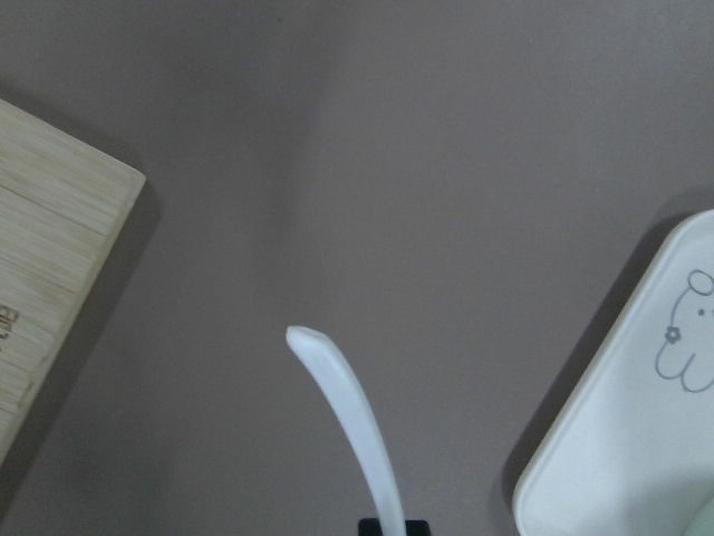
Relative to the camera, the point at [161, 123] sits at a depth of 256 mm.
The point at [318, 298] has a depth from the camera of 273 mm.
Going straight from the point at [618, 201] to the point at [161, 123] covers 244 mm.
